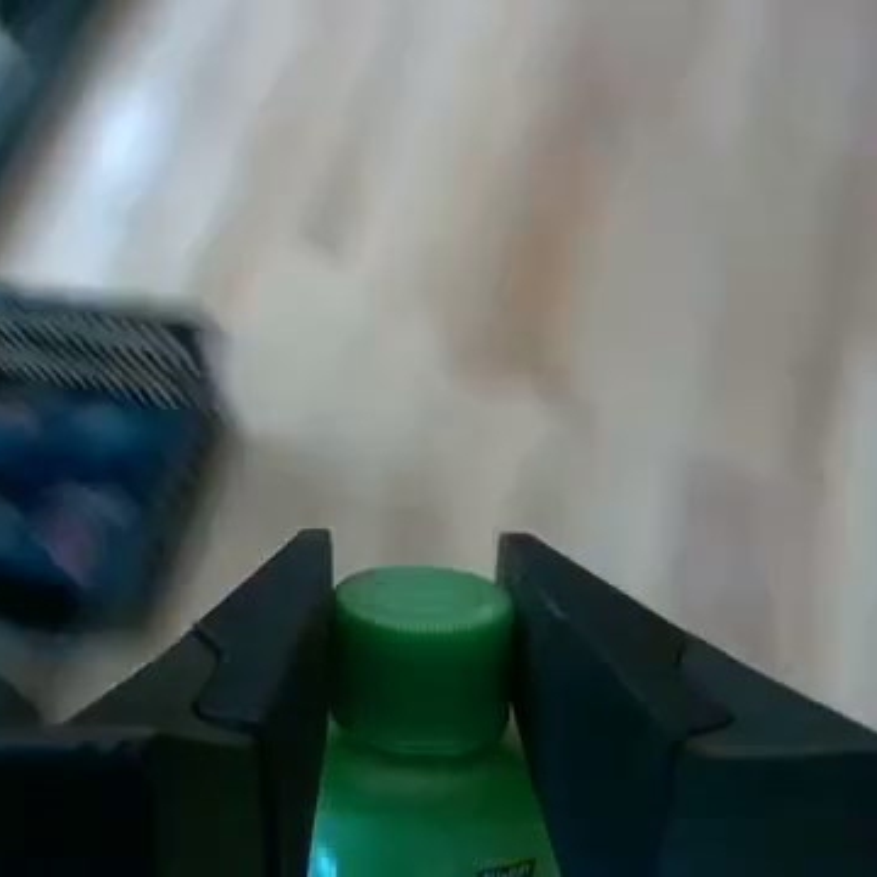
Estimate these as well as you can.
The green bottle near (429, 812) has a depth from the camera of 3.3 inches.
The real width of the cap near (425, 617) is roughly 0.8 inches.
The cap near (425, 617) is at a depth of 3.4 inches.
